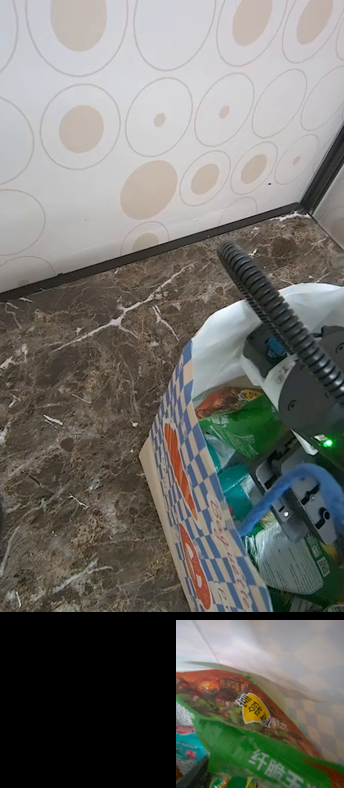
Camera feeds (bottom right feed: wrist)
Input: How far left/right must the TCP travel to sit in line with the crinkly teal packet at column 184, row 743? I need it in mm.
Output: Close to 91 mm to the left.
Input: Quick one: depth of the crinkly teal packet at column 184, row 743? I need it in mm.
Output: Estimated at 126 mm.
